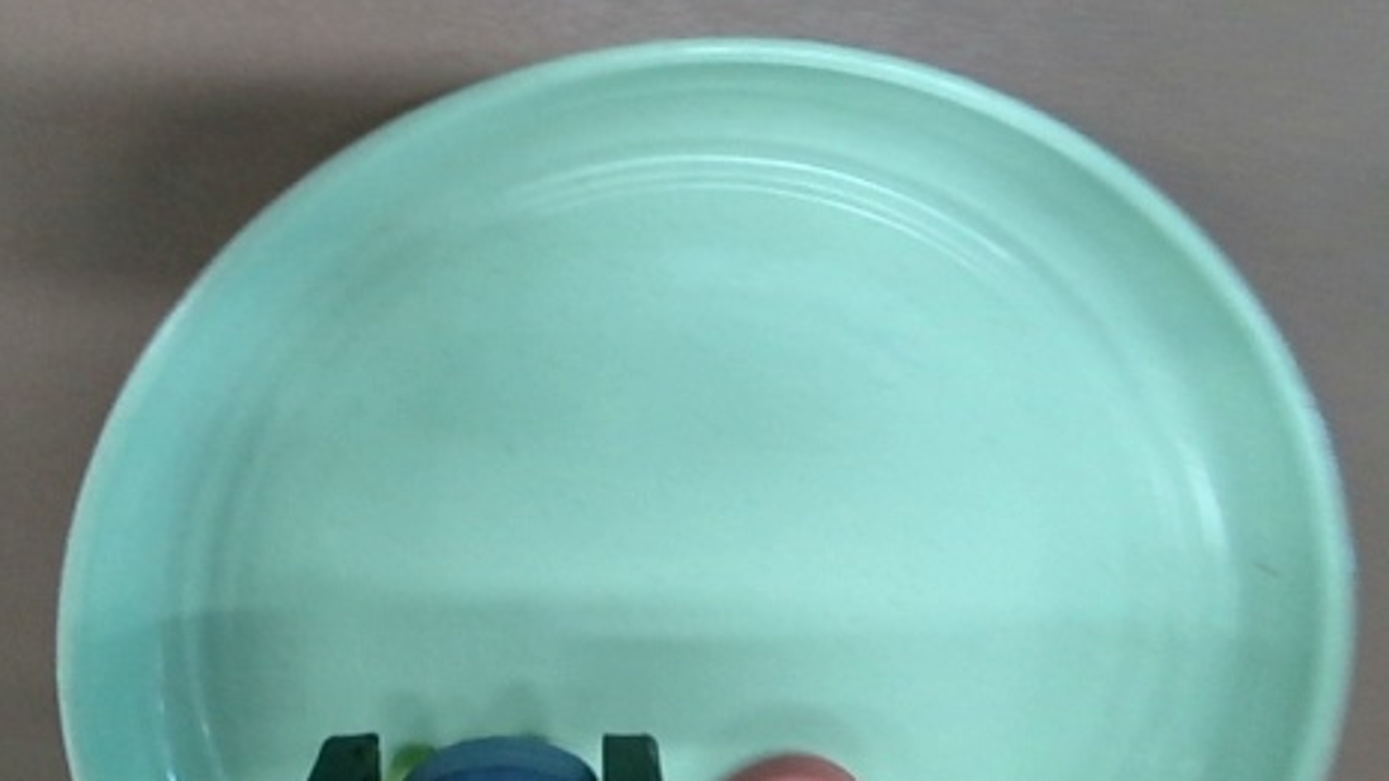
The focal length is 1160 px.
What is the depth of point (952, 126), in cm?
16.3
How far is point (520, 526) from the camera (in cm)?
19.1
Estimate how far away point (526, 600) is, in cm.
19.4
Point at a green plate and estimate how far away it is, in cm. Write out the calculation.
Location: (740, 400)
Endpoints: (102, 435), (1348, 582)
Span in pixels = sqrt((1348 - 102)^2 + (582 - 435)^2) = 1255 px
True span: about 18.7 cm
Depth = focal length * true span / span in pixels = 1160 * 18.7 / 1255 = 17.3 cm
